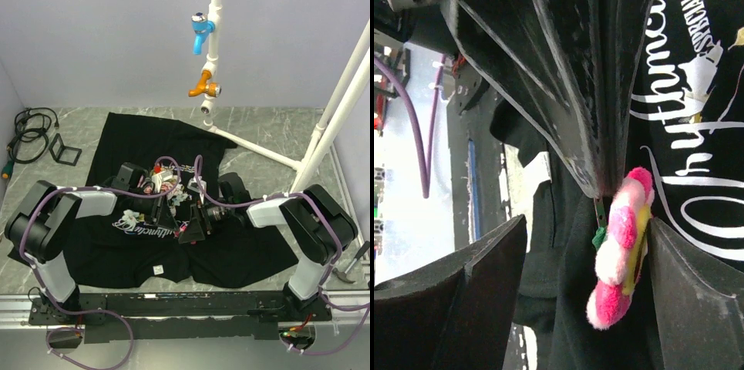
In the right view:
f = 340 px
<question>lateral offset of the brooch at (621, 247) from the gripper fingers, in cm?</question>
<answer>right 1.4</answer>
